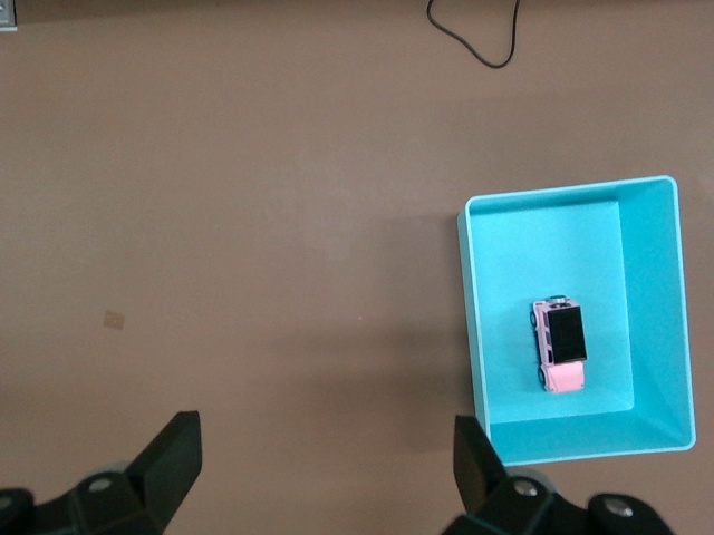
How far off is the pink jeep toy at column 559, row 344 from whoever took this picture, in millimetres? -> 543
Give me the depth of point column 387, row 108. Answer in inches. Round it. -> 23
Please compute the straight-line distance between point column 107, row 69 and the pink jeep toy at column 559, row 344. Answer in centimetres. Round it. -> 72
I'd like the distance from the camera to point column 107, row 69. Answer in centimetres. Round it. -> 60
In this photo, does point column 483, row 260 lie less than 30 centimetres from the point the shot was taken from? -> No
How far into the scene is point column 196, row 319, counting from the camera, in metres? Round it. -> 0.61
